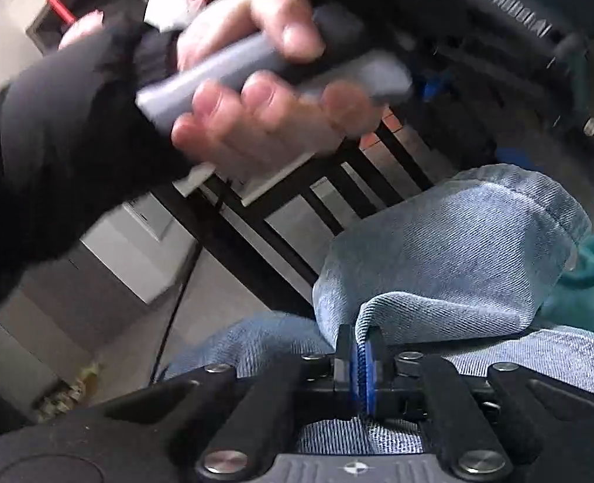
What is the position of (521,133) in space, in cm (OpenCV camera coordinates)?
(66.4, -32.4, 115.6)

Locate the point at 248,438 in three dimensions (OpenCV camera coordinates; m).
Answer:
(-0.008, 0.031, 0.065)

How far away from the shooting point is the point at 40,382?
2.860m

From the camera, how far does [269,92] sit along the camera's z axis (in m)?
0.190

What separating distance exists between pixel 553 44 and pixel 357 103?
0.311 feet

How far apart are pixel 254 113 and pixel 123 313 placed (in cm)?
294.2

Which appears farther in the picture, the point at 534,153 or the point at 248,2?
the point at 534,153

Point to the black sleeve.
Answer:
(6,164)

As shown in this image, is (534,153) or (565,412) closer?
(565,412)

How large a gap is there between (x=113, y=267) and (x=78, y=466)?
2804 millimetres

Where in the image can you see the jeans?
[450, 252]

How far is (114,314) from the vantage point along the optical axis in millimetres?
2840

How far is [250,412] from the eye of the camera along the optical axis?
73mm

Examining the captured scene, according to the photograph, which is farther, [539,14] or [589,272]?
[589,272]

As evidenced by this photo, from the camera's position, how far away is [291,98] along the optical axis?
0.626ft

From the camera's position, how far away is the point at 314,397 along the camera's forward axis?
93mm

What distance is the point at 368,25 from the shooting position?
0.598ft

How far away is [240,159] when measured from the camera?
21.2 cm

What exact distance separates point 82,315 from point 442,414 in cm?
326.3
